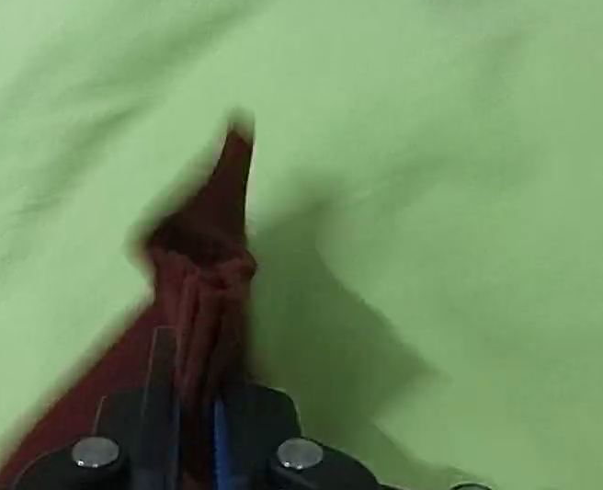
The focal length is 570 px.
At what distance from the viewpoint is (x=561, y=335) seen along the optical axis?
0.470ft

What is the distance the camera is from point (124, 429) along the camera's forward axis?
0.271ft

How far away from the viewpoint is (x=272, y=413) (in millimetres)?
92

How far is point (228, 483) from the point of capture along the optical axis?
75mm

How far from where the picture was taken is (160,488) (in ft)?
0.235

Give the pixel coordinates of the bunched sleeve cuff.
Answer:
[207, 273]

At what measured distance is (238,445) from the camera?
0.082 meters

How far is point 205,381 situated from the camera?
0.324ft
